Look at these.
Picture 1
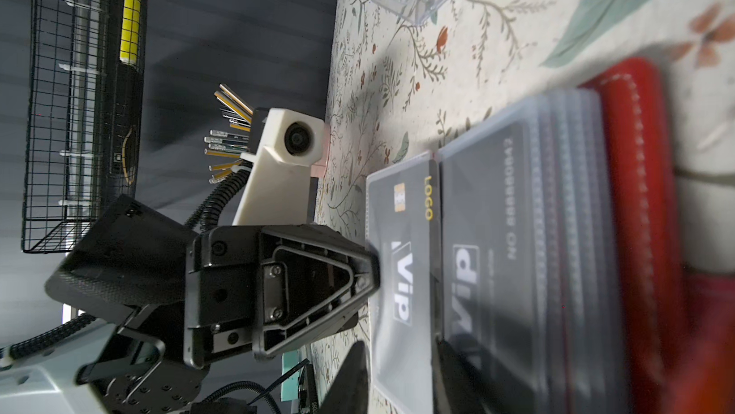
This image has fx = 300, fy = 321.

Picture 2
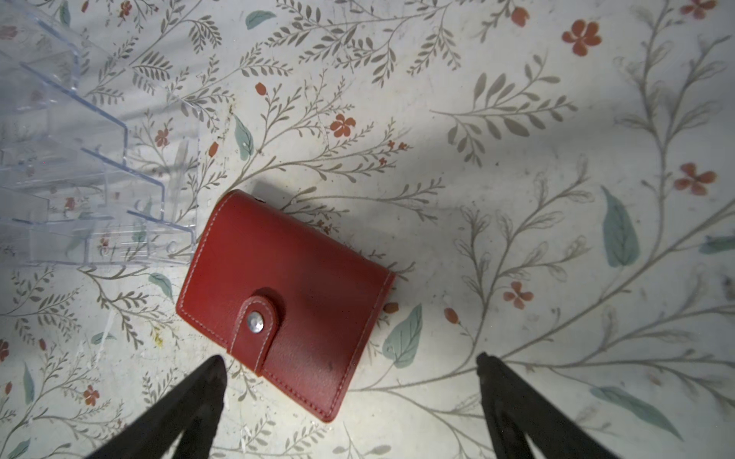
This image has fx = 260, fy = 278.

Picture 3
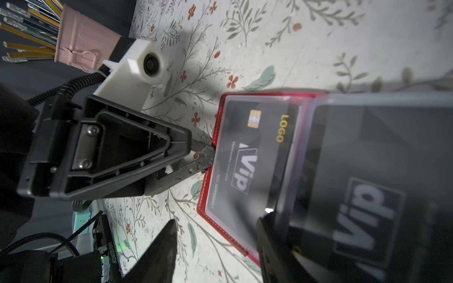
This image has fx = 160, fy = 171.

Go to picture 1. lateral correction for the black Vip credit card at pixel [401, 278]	left by 0.1 inches
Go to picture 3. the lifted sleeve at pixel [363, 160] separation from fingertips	3.1 inches
